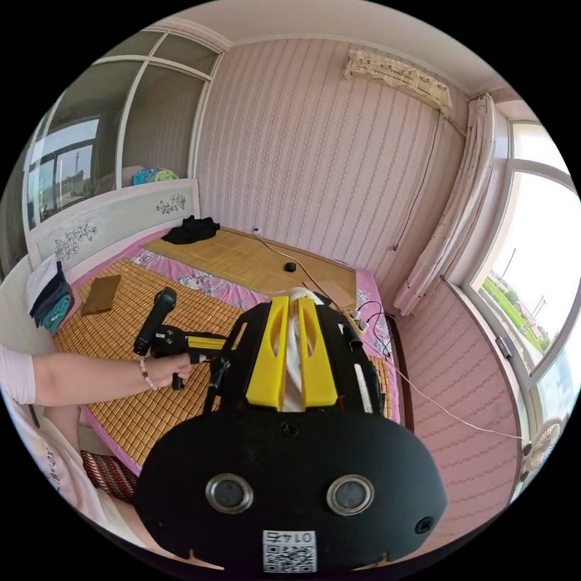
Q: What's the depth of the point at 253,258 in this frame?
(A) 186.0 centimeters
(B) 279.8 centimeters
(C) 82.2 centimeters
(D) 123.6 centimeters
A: D
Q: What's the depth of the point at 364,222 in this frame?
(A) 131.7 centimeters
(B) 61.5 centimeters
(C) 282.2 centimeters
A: A
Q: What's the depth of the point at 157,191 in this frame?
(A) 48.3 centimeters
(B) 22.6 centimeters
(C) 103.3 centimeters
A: C
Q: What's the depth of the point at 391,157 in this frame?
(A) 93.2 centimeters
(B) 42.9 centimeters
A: A
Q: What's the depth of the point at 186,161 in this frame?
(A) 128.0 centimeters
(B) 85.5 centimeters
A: A
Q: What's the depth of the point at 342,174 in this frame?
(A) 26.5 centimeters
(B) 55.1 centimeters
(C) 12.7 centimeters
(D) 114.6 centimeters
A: D
